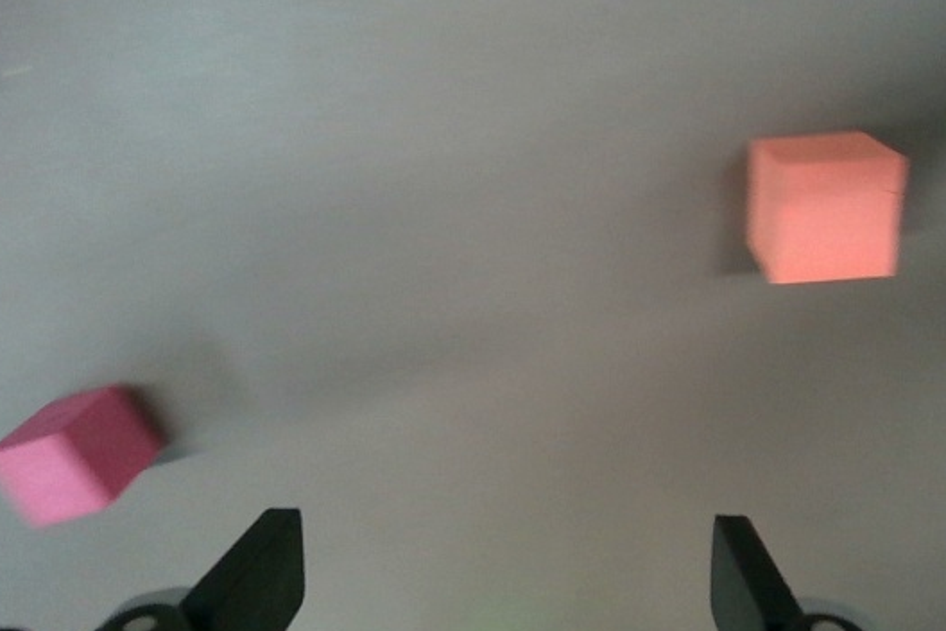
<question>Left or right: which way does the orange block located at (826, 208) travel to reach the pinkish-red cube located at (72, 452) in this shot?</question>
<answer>left</answer>
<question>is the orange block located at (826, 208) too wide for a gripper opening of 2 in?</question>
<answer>yes</answer>
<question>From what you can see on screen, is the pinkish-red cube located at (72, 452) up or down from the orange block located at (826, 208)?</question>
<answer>down</answer>
